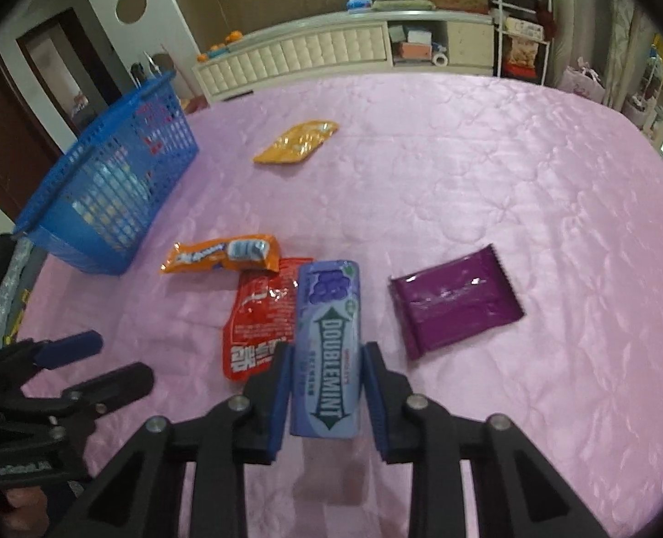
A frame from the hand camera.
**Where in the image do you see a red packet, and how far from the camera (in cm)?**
x=260, y=314, 17 centimetres

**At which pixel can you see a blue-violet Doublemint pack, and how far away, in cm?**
x=329, y=314, 12 centimetres

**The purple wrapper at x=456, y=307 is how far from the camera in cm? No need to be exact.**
Looks like 15 centimetres.

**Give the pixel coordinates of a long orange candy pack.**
x=220, y=255

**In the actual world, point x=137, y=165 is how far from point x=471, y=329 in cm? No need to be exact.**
It's about 34 centimetres.

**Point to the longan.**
This image doesn't seem to have a longan in it.

